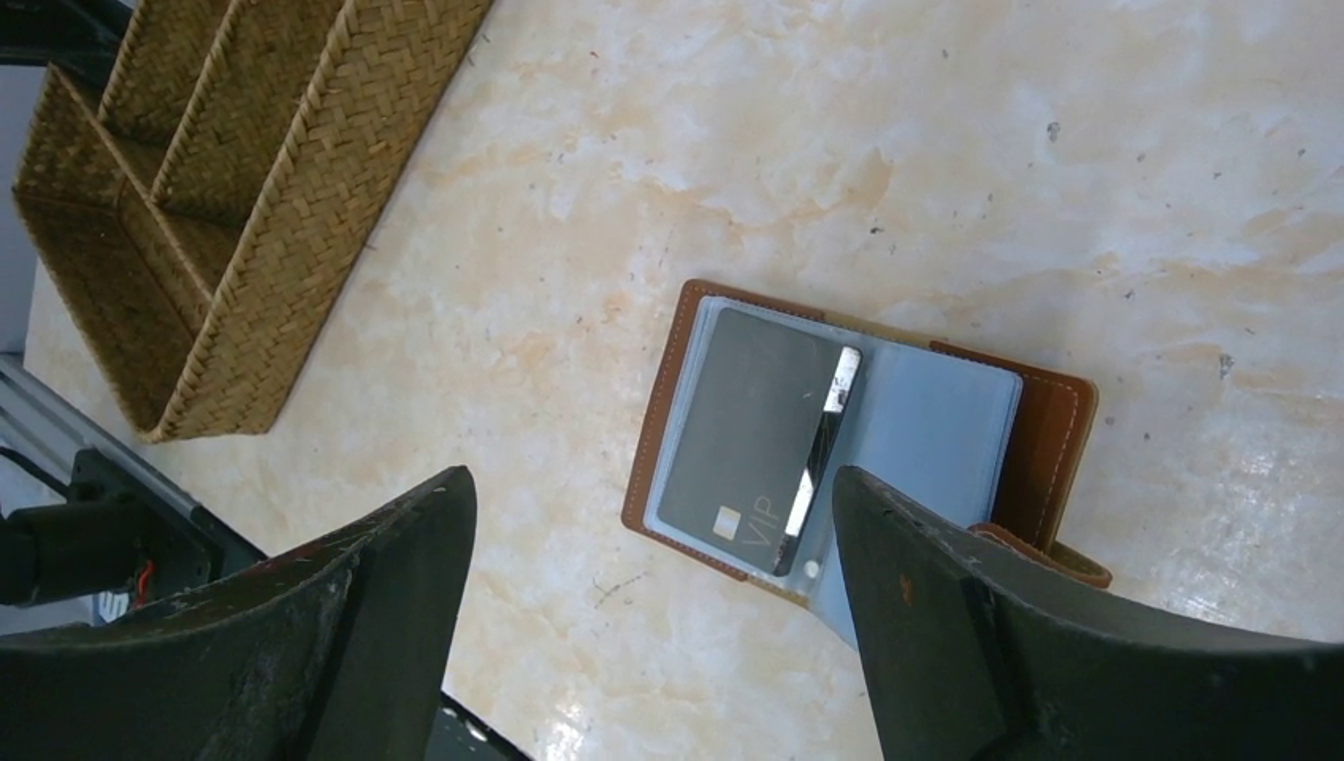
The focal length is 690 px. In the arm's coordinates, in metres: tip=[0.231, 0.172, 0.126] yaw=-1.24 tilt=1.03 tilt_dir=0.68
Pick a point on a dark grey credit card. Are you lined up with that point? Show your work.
Dark grey credit card: at (777, 373)
Where the gripper would land if lowered straight down: (803, 461)
Gap right in the image: about -0.009 m
Gap up in the image: about 0.030 m
Image right, in the arm's axes = (cos(yaw), sin(yaw)) = (cos(-1.24), sin(-1.24)) = (0.325, -0.946)
Image up, in the arm's axes = (-sin(yaw), cos(yaw)) = (0.946, 0.325)
Move = gap right * image right + gap up * image up = -0.009 * (0.325, -0.946) + 0.030 * (0.946, 0.325) = (0.025, 0.018) m
Goal = tip + move = (0.231, 0.172) + (0.025, 0.018) = (0.256, 0.190) m
Distance to move = sqrt(0.025^2 + 0.018^2) = 0.031 m
Lined up (within 0.02 m)? 0.031 >= 0.02, so no
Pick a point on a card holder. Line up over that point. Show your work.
Card holder: at (1056, 408)
Where the gripper would land if lowered straight down: (803, 461)
Gap right in the image: about 0.078 m
Gap up in the image: about 0.018 m
Image right, in the arm's axes = (cos(yaw), sin(yaw)) = (cos(-1.24), sin(-1.24)) = (0.325, -0.946)
Image up, in the arm's axes = (-sin(yaw), cos(yaw)) = (0.946, 0.325)
Move = gap right * image right + gap up * image up = 0.078 * (0.325, -0.946) + 0.018 * (0.946, 0.325) = (0.042, -0.068) m
Goal = tip + move = (0.231, 0.172) + (0.042, -0.068) = (0.273, 0.104) m
Distance to move = sqrt(0.042^2 + (-0.068)^2) = 0.080 m
Already lined up (within 0.02 m)? 0.080 >= 0.02, so no
